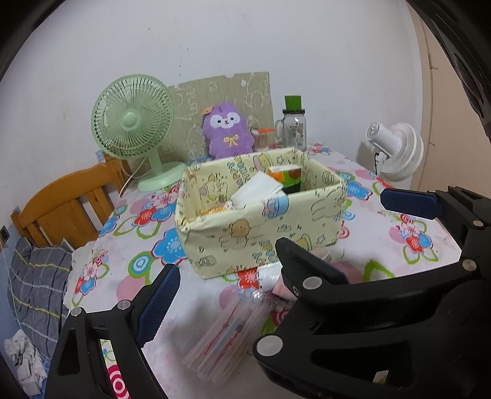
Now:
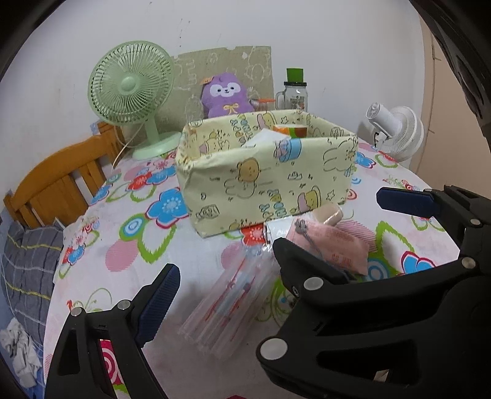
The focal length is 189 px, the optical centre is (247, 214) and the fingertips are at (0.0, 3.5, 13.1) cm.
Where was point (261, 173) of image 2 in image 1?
[252, 229]
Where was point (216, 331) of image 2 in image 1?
[213, 363]
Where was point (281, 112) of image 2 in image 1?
[277, 151]
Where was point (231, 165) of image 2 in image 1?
[224, 226]
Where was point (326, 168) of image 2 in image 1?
[314, 218]
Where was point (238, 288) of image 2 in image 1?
[231, 329]
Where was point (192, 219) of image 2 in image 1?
[193, 266]
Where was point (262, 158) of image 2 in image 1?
[252, 217]
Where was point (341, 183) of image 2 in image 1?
[330, 227]
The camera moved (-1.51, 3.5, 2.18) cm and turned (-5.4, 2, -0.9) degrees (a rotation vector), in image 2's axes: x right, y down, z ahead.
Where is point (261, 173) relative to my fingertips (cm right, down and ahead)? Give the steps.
Same point in image 1: (252, 229)
Lens distortion: small
Corrected for the turn = (252, 229) rotated by (5.4, -2, 0.9) degrees = (245, 211)
Disparity in y = 211 - 173 = 38 px
Pixels from centre = 211 - 214 = -3 px
Depth = (focal length × move down - pixels from centre × move ahead) / disparity = (189 × 3.5 - (-3) × 2.18) / 38 = (661.5 - (-6.54)) / 38 = 668.04 / 38 = 17.6 cm
Right of the camera = (x - centre x) × depth / focal length = (261 - 247) × 17.6 / 189 = 1.3 cm
Down from the camera = (y - centre y) × depth / focal length = (173 - 214) × 17.6 / 189 = -3.8 cm
From the fingertips = (right, down, depth) - fingertips = (1.3, -3.8, 17.6) - (0.0, 3.5, 13.1) = (1.3, -7.3, 4.5) cm
Would closing now pinch that exact spot? no
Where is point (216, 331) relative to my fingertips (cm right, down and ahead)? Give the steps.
Same point in image 1: (213, 363)
Lens distortion: too large to triangulate
Depth ≈ 11.7 cm
Right of the camera ≈ -2.2 cm
Down from the camera ≈ 8.4 cm
From the fingertips = (right, down, depth) - fingertips = (-2.2, 8.4, 11.7) - (0.0, 3.5, 13.1) = (-2.2, 4.9, -1.4) cm
Would closing now pinch that exact spot? no
